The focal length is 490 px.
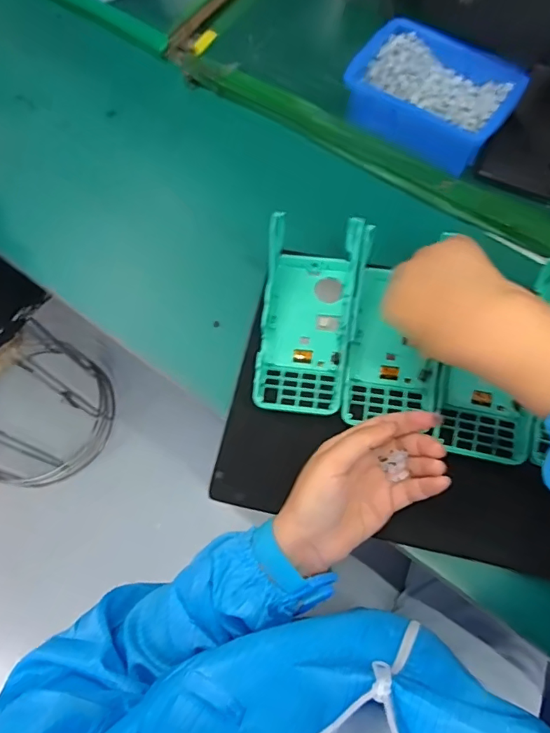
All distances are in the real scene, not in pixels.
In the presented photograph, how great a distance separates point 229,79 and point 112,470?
0.875 m

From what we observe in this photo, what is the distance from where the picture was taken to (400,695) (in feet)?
0.884

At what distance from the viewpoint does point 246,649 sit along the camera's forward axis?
0.947 feet

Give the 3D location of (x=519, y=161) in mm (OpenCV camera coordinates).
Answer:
(238, -194, 499)

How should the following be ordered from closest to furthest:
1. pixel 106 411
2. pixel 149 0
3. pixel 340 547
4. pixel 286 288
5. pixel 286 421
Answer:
pixel 340 547 → pixel 286 421 → pixel 286 288 → pixel 149 0 → pixel 106 411

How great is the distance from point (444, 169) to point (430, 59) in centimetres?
10.8

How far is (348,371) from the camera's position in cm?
42.2

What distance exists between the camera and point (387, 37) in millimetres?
512

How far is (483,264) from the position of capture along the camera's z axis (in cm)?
32.3

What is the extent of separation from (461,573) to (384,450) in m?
0.158

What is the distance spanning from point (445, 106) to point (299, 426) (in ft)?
1.120

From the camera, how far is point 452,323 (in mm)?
314

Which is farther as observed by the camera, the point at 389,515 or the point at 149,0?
the point at 149,0

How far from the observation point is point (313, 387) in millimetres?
436

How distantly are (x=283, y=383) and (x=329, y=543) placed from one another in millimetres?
147

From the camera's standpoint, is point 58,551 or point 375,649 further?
point 58,551

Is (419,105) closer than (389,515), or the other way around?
(389,515)

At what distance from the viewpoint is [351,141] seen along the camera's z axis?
21.04 inches

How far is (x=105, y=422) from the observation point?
1154 mm

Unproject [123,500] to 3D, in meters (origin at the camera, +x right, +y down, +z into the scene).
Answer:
(-0.370, 0.333, 1.175)

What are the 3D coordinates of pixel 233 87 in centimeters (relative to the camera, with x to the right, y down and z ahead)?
(-4.4, -29.9, 57.2)

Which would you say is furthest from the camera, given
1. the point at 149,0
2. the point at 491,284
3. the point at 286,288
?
the point at 149,0

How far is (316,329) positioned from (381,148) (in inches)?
8.32
